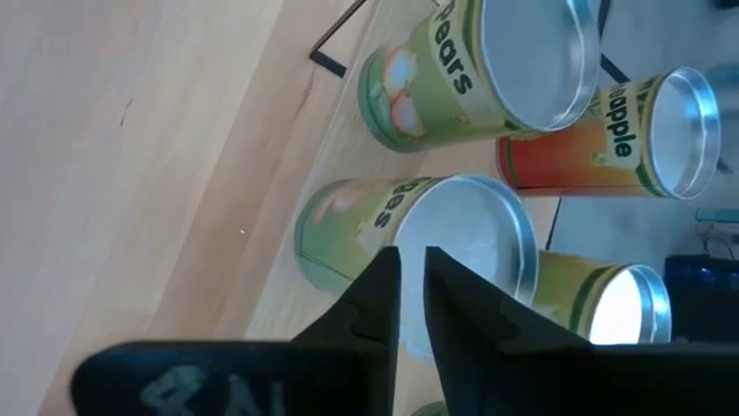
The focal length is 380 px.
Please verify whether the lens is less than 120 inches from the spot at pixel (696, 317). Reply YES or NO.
YES.

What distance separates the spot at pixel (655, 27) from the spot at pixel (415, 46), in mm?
It comes to 2788 millimetres.

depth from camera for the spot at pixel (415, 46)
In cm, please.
Maybe 16.9 centimetres.

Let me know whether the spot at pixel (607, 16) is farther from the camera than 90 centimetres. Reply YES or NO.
YES.

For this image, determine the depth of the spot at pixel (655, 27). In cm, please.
Its depth is about 216.9 centimetres.

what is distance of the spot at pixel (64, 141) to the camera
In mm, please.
That's 270 millimetres.

